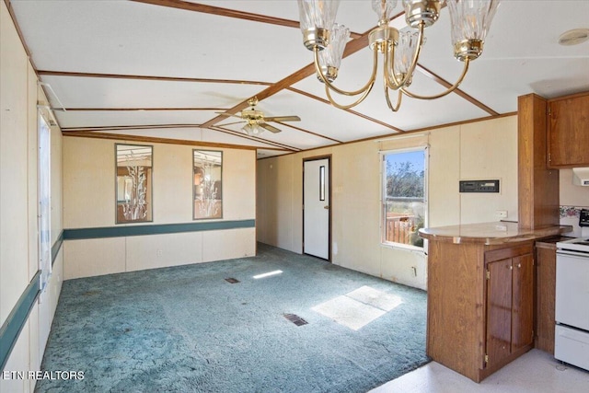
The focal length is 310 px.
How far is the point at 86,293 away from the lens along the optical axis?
429 centimetres

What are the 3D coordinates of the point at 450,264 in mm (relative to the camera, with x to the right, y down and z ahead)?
(1266, 553, 2557)

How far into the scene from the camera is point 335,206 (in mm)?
6000

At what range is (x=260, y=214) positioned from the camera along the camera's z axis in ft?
28.0

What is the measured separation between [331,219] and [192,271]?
8.87ft

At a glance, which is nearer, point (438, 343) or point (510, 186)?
point (438, 343)

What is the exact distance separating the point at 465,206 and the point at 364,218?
1681 millimetres

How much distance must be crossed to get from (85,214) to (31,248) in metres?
3.27

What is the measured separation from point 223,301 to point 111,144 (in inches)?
131

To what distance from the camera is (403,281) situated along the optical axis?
185 inches

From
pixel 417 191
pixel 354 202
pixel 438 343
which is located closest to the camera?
pixel 438 343

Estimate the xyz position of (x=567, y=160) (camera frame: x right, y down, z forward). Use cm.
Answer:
(259, -34, 299)

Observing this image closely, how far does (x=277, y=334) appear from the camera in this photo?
121 inches

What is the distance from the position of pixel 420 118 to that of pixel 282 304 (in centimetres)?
291

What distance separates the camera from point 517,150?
10.8ft

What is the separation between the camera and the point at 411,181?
184 inches

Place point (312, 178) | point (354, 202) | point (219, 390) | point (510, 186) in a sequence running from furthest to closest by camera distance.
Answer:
point (312, 178) → point (354, 202) → point (510, 186) → point (219, 390)

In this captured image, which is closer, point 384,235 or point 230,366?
point 230,366

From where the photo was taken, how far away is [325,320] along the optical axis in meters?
3.41

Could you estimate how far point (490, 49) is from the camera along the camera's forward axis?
2.23m

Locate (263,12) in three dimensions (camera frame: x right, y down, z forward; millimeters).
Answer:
(-177, -1057, 1810)

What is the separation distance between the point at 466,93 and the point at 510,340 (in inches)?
89.0
